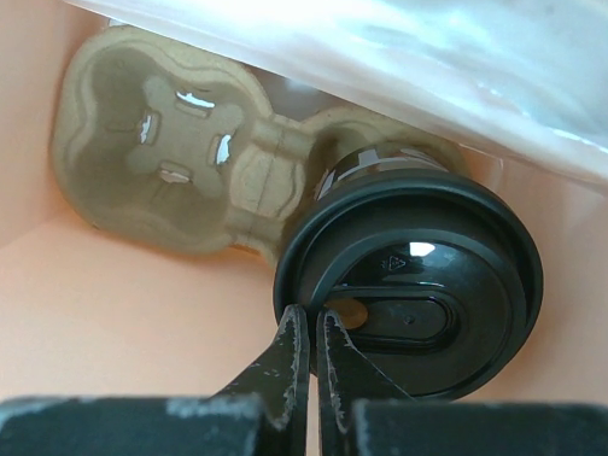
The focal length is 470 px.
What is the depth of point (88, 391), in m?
0.177
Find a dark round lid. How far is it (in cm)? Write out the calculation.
Pixel: (425, 262)
Opposite edges: (311, 211), (526, 337)
Apparent span = √((526 - 311)² + (337 - 211)²) = 249 px
True span ≈ 8.0 cm
Depth = focal length · true span / apparent span = 470 · 8.0 / 249 = 15.1 cm
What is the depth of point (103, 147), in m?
0.246
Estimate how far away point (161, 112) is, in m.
0.253
